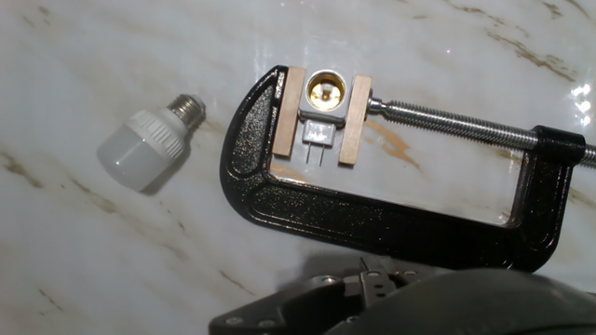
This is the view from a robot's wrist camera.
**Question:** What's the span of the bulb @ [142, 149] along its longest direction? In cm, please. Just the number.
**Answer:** 9.5

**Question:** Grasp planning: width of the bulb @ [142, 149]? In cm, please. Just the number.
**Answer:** 4.7

